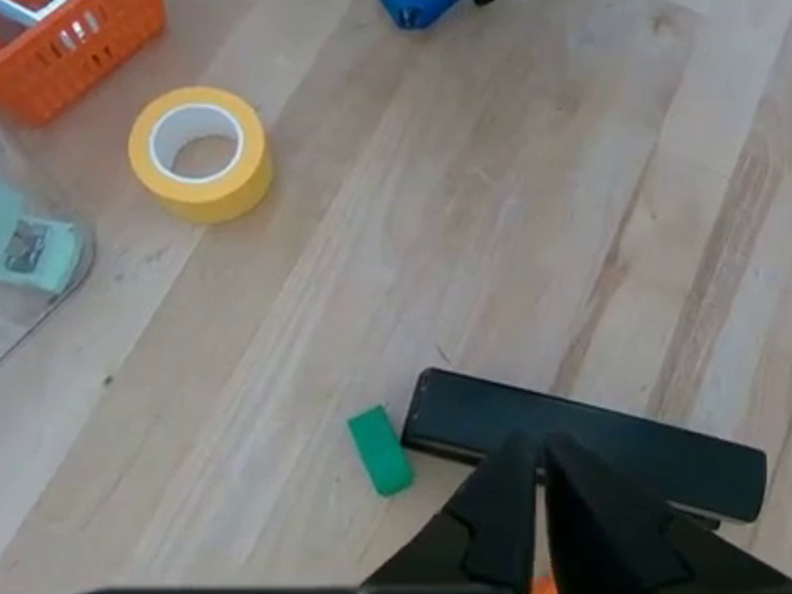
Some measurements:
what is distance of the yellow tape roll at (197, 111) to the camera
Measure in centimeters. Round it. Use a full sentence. Measured from the camera, the yellow tape roll at (197, 111) is 30 cm away.
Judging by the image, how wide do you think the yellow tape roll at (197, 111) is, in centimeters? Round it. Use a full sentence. The breadth of the yellow tape roll at (197, 111) is about 7 cm.
